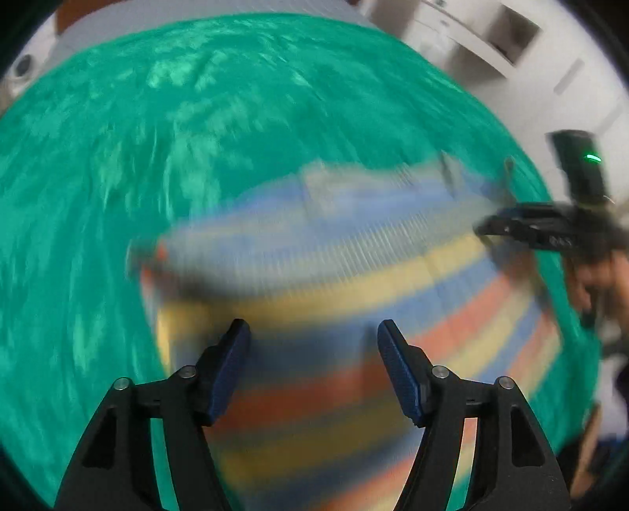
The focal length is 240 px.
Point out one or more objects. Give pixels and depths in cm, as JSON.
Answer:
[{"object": "small striped knit garment", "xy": [354, 275], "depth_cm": 15.4}, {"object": "green bedspread", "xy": [117, 157], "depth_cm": 14.9}]

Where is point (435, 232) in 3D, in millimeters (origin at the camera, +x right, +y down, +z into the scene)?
(106, -24, 188)

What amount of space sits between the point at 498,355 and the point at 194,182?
0.946 feet

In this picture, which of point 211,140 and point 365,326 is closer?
point 365,326

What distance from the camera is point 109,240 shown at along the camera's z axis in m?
0.126

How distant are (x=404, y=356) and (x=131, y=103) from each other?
0.343 metres

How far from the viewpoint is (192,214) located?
147 mm

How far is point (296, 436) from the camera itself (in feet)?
0.360

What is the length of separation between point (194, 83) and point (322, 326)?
297 mm

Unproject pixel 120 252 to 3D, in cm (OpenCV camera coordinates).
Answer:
(-12.6, -0.5, 12.5)

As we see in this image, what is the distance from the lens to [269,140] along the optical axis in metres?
0.187

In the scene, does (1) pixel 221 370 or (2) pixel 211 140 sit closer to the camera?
(1) pixel 221 370

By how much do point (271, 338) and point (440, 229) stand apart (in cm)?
16.4

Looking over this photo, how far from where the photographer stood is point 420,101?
298mm

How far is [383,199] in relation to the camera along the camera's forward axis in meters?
0.186

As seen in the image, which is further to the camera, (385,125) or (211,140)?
(385,125)

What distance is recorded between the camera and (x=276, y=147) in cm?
18.5

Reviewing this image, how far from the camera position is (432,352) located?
0.481ft
